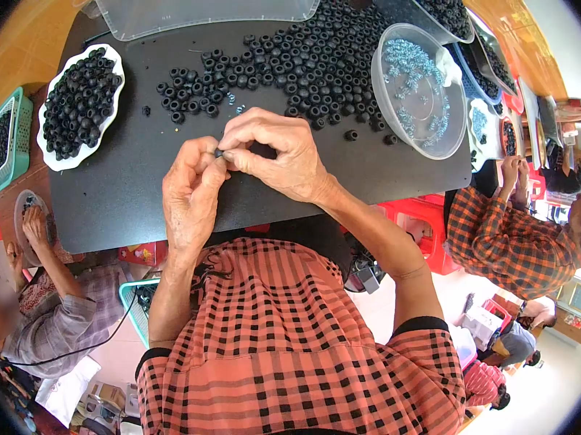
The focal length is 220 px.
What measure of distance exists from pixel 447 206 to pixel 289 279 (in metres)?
0.719

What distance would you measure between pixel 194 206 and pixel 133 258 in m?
0.901

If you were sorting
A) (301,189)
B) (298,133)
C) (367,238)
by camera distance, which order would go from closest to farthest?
1. (298,133)
2. (301,189)
3. (367,238)

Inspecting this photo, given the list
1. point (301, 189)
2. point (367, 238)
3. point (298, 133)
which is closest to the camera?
point (298, 133)

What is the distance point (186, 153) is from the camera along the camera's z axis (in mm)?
192

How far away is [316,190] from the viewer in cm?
23.1

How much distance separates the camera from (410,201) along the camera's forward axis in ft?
3.166

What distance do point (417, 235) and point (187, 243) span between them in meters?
1.488

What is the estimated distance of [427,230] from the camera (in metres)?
1.315

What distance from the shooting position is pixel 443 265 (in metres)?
0.779

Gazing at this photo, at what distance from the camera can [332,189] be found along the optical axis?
239 millimetres

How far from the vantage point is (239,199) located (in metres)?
0.270

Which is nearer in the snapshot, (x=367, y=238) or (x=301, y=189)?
(x=301, y=189)

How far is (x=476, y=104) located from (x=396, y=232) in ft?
1.974

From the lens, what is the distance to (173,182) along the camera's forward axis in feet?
0.608

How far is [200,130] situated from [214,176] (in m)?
0.088

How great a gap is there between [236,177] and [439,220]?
91.1 centimetres

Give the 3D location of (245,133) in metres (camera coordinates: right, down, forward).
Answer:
(-0.041, -0.076, 0.190)

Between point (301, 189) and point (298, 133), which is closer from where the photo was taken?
point (298, 133)

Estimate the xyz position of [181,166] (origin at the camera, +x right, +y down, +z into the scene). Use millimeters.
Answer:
(-102, -48, 188)

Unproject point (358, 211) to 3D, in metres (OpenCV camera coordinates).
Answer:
(0.080, -0.007, 0.258)

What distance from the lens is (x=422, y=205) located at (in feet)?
2.981
